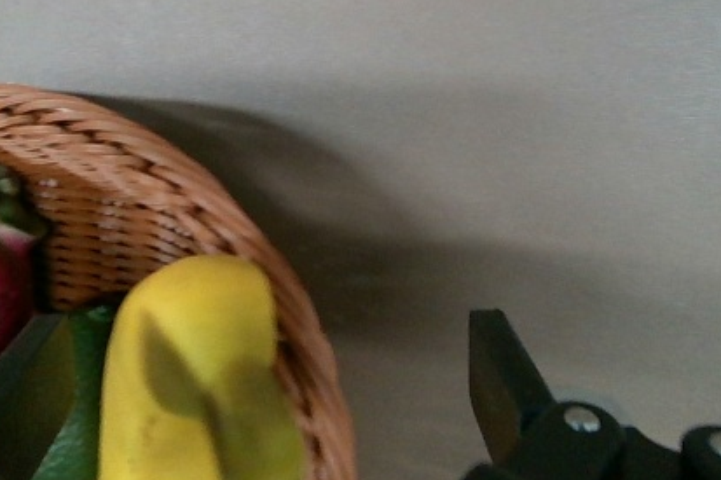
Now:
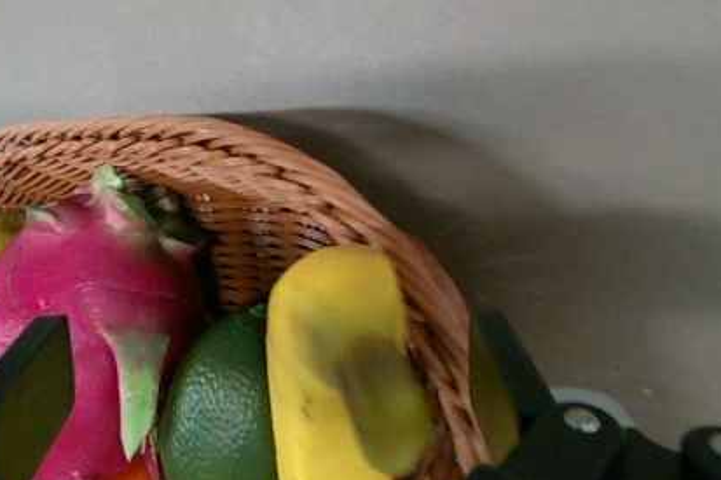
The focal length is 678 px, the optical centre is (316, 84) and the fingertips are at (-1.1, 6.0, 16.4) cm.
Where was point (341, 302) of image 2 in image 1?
[212, 320]
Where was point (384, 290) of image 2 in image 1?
[260, 309]
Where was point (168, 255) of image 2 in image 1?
[0, 243]
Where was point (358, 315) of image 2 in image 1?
[231, 335]
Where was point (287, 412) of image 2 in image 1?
[122, 431]
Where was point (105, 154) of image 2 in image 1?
out of view
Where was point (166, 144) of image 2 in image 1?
[18, 119]
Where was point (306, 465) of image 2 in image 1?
out of view
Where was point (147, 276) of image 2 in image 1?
out of view
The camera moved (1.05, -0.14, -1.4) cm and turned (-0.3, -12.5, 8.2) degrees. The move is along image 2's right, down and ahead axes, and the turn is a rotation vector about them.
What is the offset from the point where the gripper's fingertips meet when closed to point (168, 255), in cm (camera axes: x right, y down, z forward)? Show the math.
Same point in image 1: (0, 243)
Lens distortion: small, but the shift is too small to rely on once the turn is undone
Estimated depth ≈ 28.4 cm
Right of the camera = (x − centre x) × depth / focal length = (168 − 316) × 28.4 / 678 = -6.2 cm
Down from the camera = (y − centre y) × depth / focal length = (255 − 84) × 28.4 / 678 = 7.2 cm
From the fingertips = (right, down, depth) − fingertips = (-6.2, 7.2, 28.4) − (-1.1, 6.0, 16.4) = (-5.1, 1.2, 12.0) cm
Between the fingers? no
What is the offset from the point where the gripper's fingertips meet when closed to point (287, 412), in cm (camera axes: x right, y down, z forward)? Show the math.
Same point in image 1: (122, 431)
Lens distortion: small
With the camera's turn undone = (122, 431) rotated by (0.3, 12.5, -8.2) degrees = (324, 429)
Disparity in x = 324 − 287 = 37 px
Pixels from centre = 324 − 316 = 8 px
Depth = (focal length × move right − pixels from centre × move ahead) / disparity = (678 × 1.05 − 8 × (-1.4)) / 37 = (711.9 − (-11.2)) / 37 = 723.1 / 37 = 19.5 cm
Right of the camera = (x − centre x) × depth / focal length = (287 − 316) × 19.5 / 678 = -0.8 cm
Down from the camera = (y − centre y) × depth / focal length = (412 − 84) × 19.5 / 678 = 9.4 cm
From the fingertips = (right, down, depth) − fingertips = (-0.8, 9.4, 19.5) − (-1.1, 6.0, 16.4) = (0.3, 3.4, 3.1) cm
Between the fingers? no
